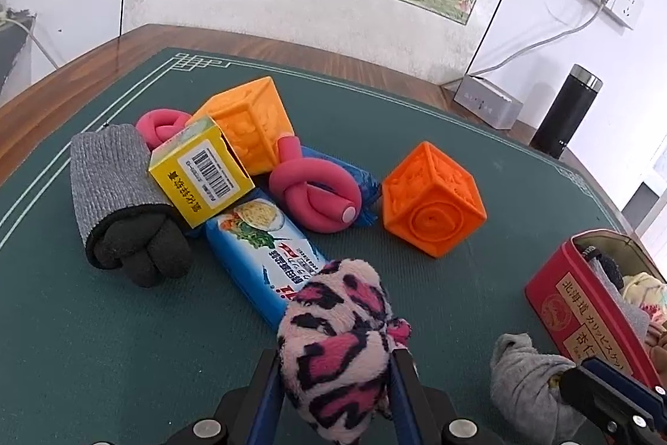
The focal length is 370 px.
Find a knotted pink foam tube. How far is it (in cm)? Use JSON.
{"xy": [315, 190], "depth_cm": 23.5}
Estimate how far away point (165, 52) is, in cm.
43.0
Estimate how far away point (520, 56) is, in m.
0.611
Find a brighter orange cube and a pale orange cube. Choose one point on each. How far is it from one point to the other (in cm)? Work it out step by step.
Brighter orange cube: pixel (435, 208), depth ≈ 23.6 cm
Pale orange cube: pixel (250, 122), depth ≈ 22.0 cm
Difference in the image plane ≈ 13.3 cm
Depth difference = 23.6 - 22.0 = 1.6 cm
Straight-line distance = √(difference in the image plane² + depth difference²) = √(13.3² + 1.6²) = 13.4 cm
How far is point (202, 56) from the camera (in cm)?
44.0
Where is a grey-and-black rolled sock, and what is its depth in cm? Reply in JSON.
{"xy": [122, 208], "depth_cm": 15.9}
